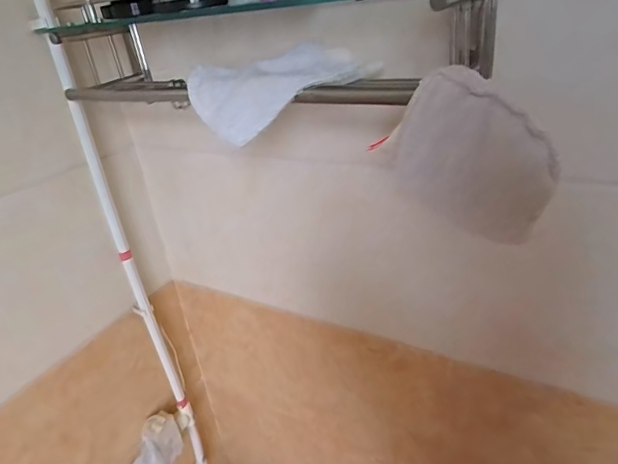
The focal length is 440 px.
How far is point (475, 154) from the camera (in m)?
0.390
